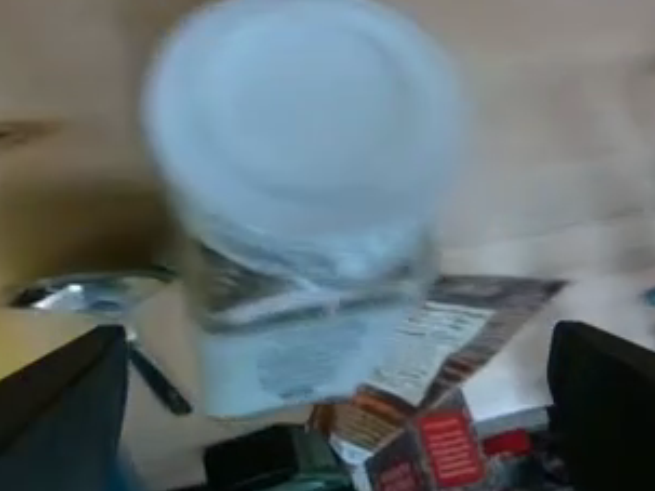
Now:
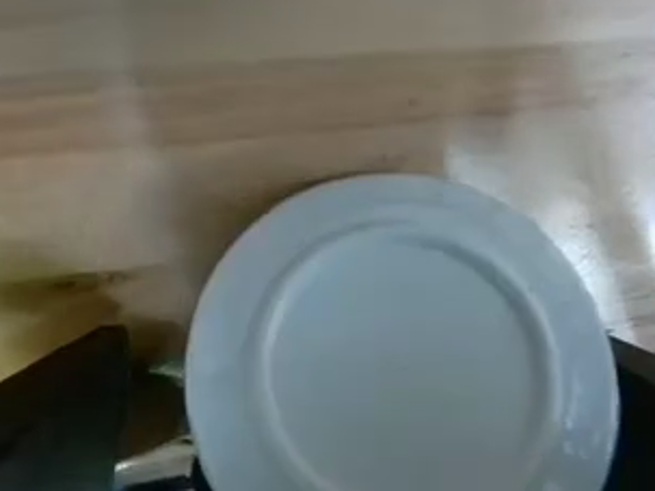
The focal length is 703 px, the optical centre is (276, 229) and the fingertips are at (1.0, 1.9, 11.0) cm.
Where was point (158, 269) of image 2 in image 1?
[93, 118]
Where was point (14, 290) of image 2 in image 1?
out of view
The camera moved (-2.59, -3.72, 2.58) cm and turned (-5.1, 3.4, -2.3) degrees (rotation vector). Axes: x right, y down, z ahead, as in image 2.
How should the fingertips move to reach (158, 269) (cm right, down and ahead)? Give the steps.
Same point in image 1: (93, 118)
Lens distortion: small
Without the rotation = (93, 118) rotated by (5.1, -3.4, 2.3) degrees = (50, 42)
Shift in y = 42 - 269 = -227 px
Pixels from centre = 42 - 229 = -187 px
Depth = (focal length * move down - pixels from centre * move ahead) / shift = (703 * (-3.72) - (-187) * 2.58) / (-227) = (-2615.16 - (-482.46)) / (-227) = -2132.7 / (-227) = 9.4 cm
Right of the camera = (x - centre x) * depth / focal length = (158 - 276) * 9.4 / 703 = -1.6 cm
Down from the camera = (y - centre y) * depth / focal length = (269 - 229) * 9.4 / 703 = 0.5 cm
Offset = (right, down, depth) - fingertips = (-1.6, 0.5, 9.4) - (1.0, 1.9, 11.0) = (-2.6, -1.4, -1.6) cm
Would the fingertips close on that exact spot? no
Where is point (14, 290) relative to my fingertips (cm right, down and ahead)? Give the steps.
Same point in image 1: out of view, so can't triangulate
Depth by eye: about 9.1 cm
Right of the camera = (x - centre x) * depth / focal length = (14 - 276) * 9.1 / 703 = -3.4 cm
Down from the camera = (y - centre y) * depth / focal length = (290 - 229) * 9.1 / 703 = 0.8 cm
Offset = (right, down, depth) - fingertips = (-3.4, 0.8, 9.1) - (1.0, 1.9, 11.0) = (-4.4, -1.1, -1.9) cm
Would the fingertips close on that exact spot? maybe
